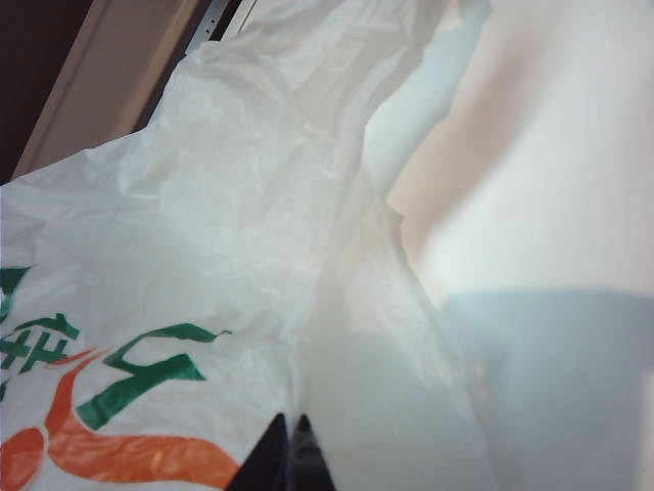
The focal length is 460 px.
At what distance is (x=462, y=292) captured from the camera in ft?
0.632

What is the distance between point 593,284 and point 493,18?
0.410 feet

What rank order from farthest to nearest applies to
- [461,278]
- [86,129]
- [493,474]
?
1. [86,129]
2. [461,278]
3. [493,474]

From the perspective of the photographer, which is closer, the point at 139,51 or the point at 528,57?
the point at 528,57

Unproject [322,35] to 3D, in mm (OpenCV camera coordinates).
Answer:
(-7, -111, 244)

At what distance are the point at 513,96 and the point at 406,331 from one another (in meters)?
0.109

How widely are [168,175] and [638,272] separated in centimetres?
23.0

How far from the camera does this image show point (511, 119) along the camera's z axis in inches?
7.66

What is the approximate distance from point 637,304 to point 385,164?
12.1cm

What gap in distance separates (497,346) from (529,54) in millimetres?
121

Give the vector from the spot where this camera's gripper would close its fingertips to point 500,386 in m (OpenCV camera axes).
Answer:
(0.072, 0.015, 0.082)

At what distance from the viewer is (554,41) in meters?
0.190

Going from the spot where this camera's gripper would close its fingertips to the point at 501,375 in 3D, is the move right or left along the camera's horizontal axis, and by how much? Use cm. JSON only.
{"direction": "right", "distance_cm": 7.2}

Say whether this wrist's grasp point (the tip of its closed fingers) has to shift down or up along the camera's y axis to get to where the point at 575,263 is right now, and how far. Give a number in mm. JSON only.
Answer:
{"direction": "up", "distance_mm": 32}

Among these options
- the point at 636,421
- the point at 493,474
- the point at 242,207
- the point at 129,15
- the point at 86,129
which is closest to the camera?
the point at 636,421

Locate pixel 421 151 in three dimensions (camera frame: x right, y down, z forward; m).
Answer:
(0.040, -0.045, 0.218)

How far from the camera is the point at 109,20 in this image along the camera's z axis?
371 mm

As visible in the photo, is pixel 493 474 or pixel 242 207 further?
pixel 242 207

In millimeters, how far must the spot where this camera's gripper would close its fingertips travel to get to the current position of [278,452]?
12

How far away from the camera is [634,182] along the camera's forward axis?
16.3 centimetres

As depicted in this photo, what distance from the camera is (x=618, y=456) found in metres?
0.151

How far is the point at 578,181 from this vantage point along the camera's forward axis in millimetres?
174

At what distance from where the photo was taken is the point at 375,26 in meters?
0.235

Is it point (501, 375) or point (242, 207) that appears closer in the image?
point (501, 375)

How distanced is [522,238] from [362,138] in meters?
0.096

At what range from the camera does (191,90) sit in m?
0.263

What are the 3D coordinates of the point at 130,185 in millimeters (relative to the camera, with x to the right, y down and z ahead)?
(-117, -35, 266)
